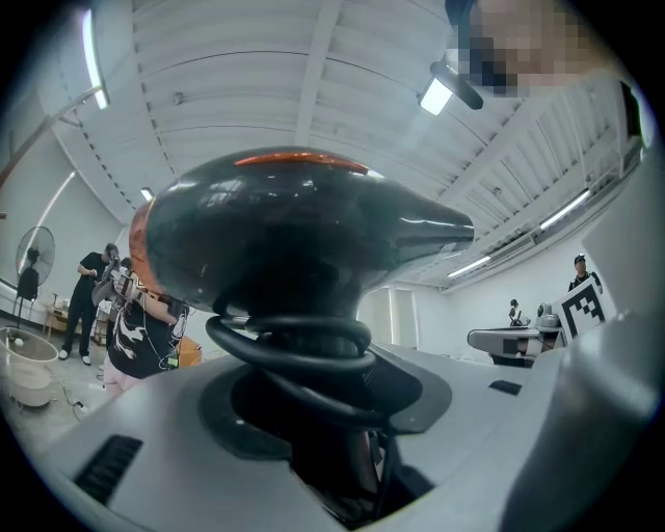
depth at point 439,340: 155.9 in
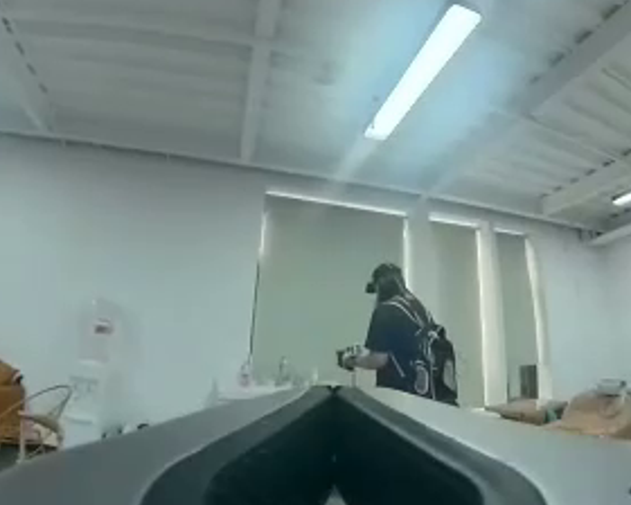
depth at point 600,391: 89.9 in
